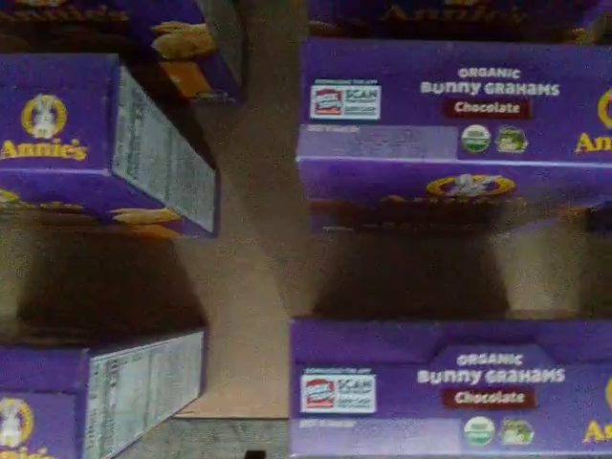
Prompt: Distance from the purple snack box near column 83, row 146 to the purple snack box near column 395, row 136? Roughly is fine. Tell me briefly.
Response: 0.12 meters

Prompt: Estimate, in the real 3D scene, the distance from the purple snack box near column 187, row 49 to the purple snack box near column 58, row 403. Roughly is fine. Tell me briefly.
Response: Somewhere around 0.22 meters.

